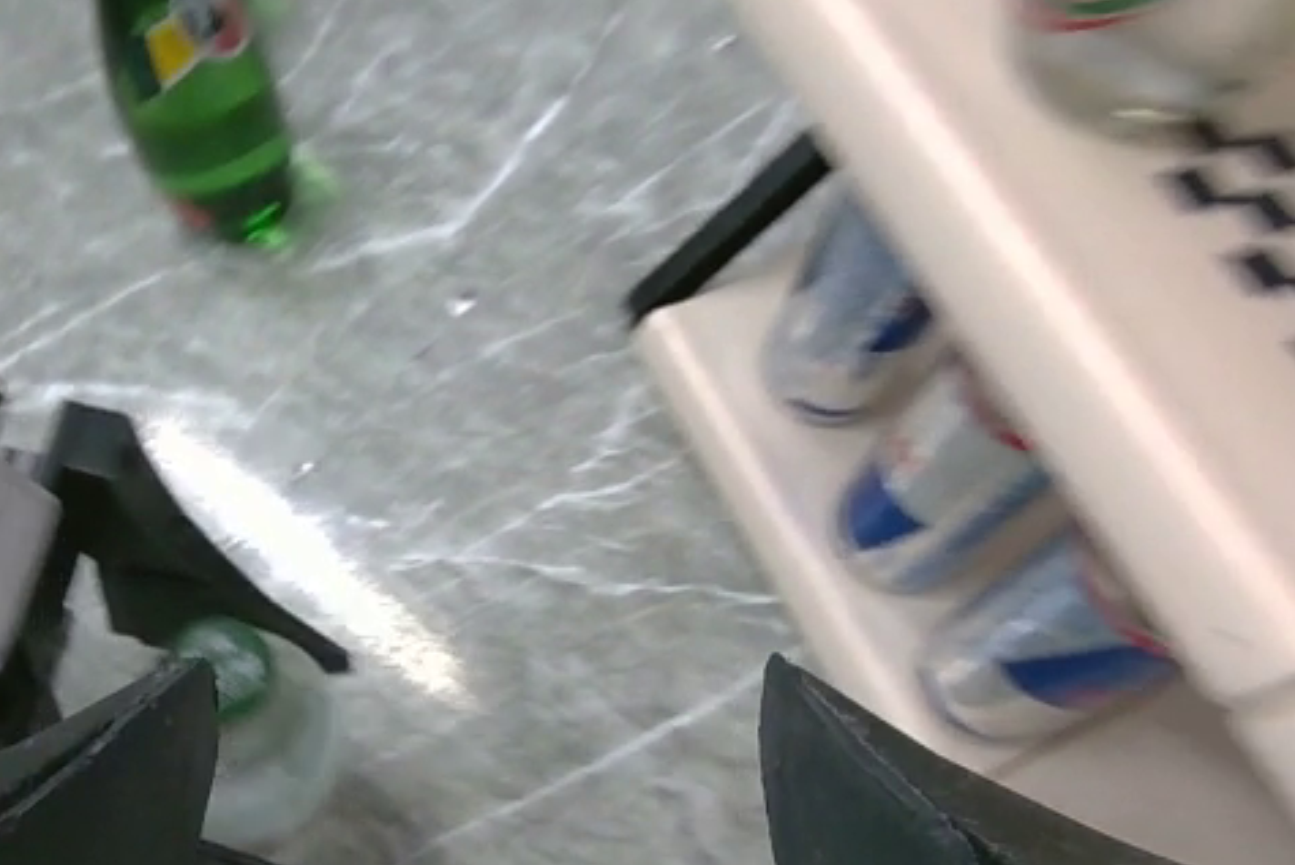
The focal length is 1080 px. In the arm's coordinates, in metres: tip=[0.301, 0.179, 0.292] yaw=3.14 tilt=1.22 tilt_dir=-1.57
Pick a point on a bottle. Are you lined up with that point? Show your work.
Bottle: pixel (186, 69)
Spot straight below the gripper: (521, 845)
Offset right in the picture ≈ -0.125 m
Offset up in the picture ≈ 0.275 m
Picture right, in the arm's axes = (cos(yaw), sin(yaw)) = (cos(3.14), sin(3.14)) = (-1.000, 0.002)
Picture up, in the arm's axes = (-sin(yaw), cos(yaw)) = (-0.002, -1.000)
Move = offset right · picture right + offset up · picture up = -0.125 · (-1.000, 0.002) + 0.275 · (-0.002, -1.000) = (0.124, -0.275) m
New position = tip + move = (0.301, 0.179) + (0.124, -0.275) = (0.425, -0.096) m
Distance to move = √(0.124² + (-0.275)²) = 0.302 m
Lined up (within 0.02 m)? 0.302 ≥ 0.02, so no
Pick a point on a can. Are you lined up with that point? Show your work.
Can: pixel (1053, 648)
Spot straight below the gripper: (521, 845)
Offset right in the picture ≈ 0.160 m
Offset up in the picture ≈ 0.047 m
Picture right, in the arm's axes = (cos(yaw), sin(yaw)) = (cos(3.14), sin(3.14)) = (-1.000, 0.002)
Picture up, in the arm's axes = (-sin(yaw), cos(yaw)) = (-0.002, -1.000)
Move = offset right · picture right + offset up · picture up = 0.160 · (-1.000, 0.002) + 0.047 · (-0.002, -1.000) = (-0.160, -0.047) m
New position = tip + move = (0.301, 0.179) + (-0.160, -0.047) = (0.141, 0.132) m
Distance to move = √((-0.160)² + (-0.047)²) = 0.167 m
Lined up (within 0.02 m)? 0.167 ≥ 0.02, so no
